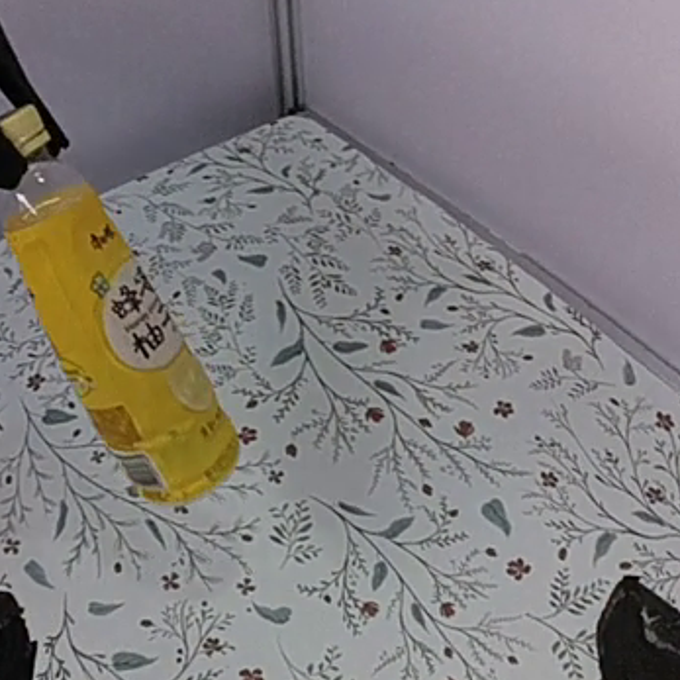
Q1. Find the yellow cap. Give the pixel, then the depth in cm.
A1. 26,134, 26.4 centimeters

